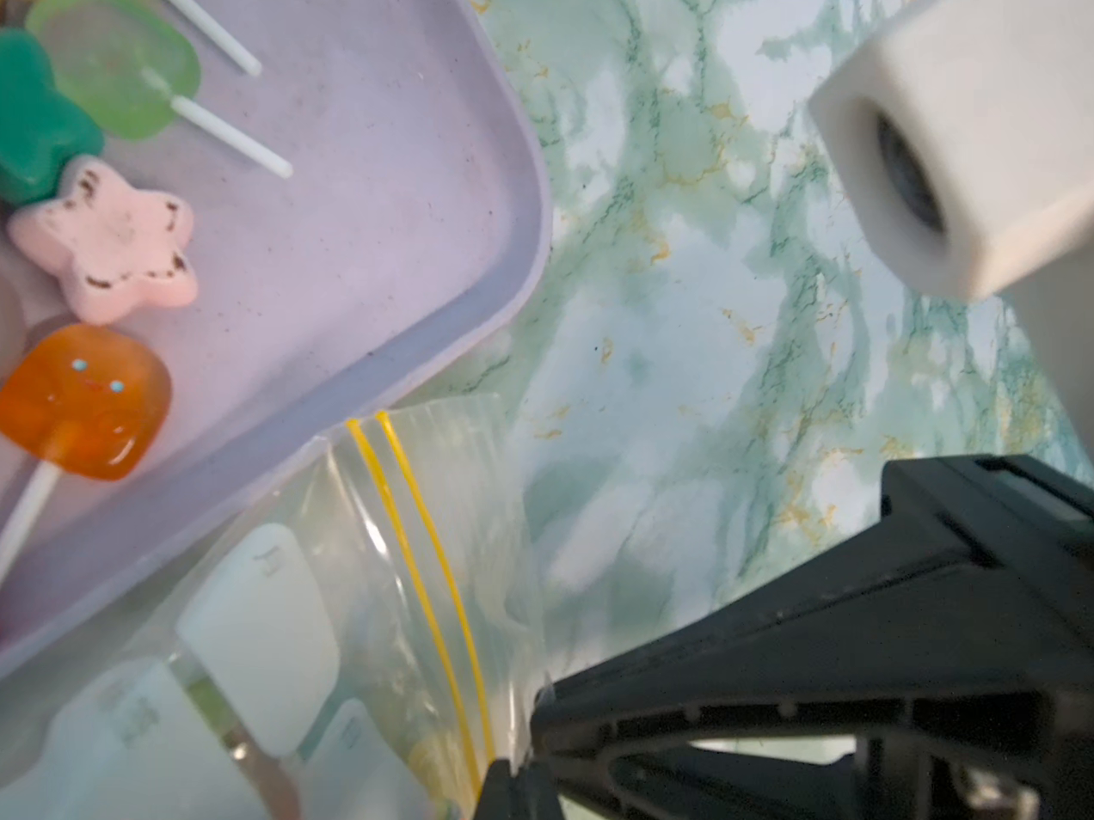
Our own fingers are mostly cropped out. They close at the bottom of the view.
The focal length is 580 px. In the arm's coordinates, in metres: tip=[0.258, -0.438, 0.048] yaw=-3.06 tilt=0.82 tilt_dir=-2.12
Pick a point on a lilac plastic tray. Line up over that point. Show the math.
Lilac plastic tray: at (366, 264)
Going straight down, the gripper lands at: (425, 742)
Error right in the image ≈ -0.017 m
Error up in the image ≈ 0.094 m
Image right, in the arm's axes = (cos(yaw), sin(yaw)) = (cos(-3.06), sin(-3.06)) = (-0.997, -0.082)
Image up, in the arm's axes = (-sin(yaw), cos(yaw)) = (0.082, -0.997)
Move = error right × image right + error up × image up = -0.017 × (-0.997, -0.082) + 0.094 × (0.082, -0.997) = (0.025, -0.092) m
New position = tip + move = (0.258, -0.438) + (0.025, -0.092) = (0.283, -0.530) m
Distance to move = √(0.025² + (-0.092)²) = 0.095 m
Lined up to begin with (within 0.02 m)? 0.095 ≥ 0.02, so no
